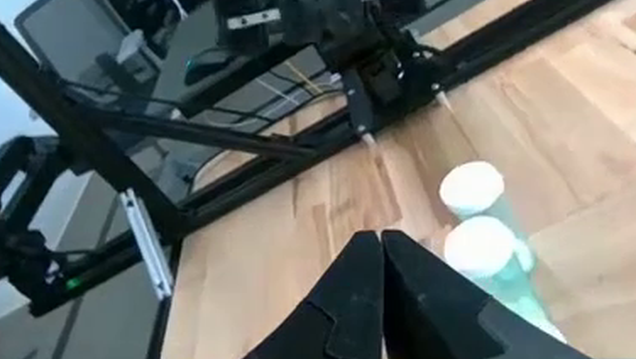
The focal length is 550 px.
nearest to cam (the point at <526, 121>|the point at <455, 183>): point at <455, 183>
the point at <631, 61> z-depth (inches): 21.6
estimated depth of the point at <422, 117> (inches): 27.0
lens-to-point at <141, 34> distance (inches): 101.4
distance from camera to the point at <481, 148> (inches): 22.9
